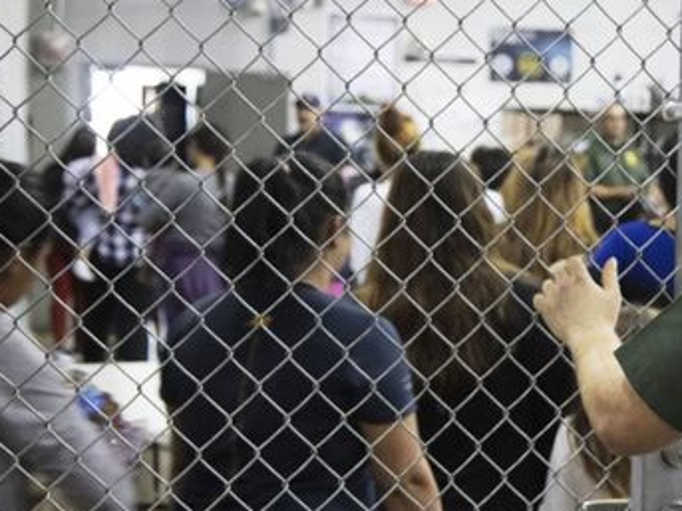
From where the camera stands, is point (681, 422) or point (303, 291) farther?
point (303, 291)

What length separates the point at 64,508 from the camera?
8.51 feet

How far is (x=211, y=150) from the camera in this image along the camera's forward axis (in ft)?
25.9

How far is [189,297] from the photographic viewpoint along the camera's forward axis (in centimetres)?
734

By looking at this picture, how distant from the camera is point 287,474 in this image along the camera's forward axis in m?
2.76

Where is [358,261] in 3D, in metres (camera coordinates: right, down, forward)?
(0.09, 0.03, 7.78)

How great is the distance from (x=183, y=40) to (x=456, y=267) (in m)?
10.4

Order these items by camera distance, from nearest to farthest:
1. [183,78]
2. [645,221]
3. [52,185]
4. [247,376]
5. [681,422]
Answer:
1. [681,422]
2. [247,376]
3. [645,221]
4. [52,185]
5. [183,78]

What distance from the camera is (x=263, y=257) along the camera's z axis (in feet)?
8.91

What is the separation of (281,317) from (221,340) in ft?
0.47

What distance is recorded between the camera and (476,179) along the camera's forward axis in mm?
3310

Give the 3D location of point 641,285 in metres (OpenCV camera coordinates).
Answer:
(0.80, 0.08, 4.19)

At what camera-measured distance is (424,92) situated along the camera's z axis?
13.1 m

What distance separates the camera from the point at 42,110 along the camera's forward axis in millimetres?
13682

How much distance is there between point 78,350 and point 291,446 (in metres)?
5.21

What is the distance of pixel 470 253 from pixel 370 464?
0.74 meters

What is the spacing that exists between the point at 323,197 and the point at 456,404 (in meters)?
0.86

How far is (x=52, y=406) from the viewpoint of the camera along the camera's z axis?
8.36 ft

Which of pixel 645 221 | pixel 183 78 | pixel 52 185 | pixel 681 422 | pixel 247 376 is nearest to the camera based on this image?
pixel 681 422

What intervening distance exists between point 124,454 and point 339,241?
0.58 metres

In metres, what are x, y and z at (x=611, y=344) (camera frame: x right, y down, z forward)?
(0.36, 0.12, 2.11)

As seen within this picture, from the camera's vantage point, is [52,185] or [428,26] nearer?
[52,185]

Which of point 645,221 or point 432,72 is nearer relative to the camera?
point 645,221
